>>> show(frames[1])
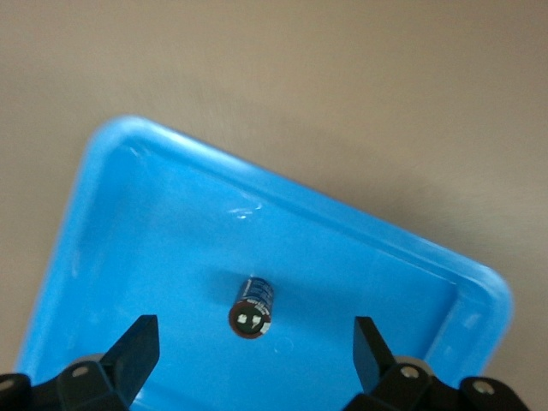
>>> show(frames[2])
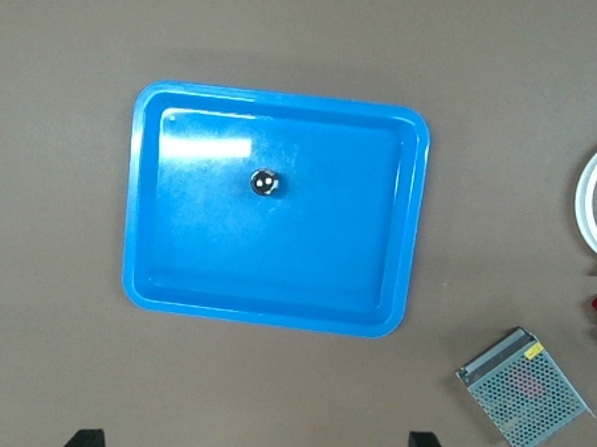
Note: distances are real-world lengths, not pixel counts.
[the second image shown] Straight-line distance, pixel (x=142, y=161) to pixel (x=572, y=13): 0.514 m.
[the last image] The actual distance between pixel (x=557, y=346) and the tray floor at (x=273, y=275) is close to 0.361 m.
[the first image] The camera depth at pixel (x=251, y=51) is 0.249 m.
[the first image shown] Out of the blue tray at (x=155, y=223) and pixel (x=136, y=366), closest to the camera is pixel (x=136, y=366).
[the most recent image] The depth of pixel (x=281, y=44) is 0.606 m.
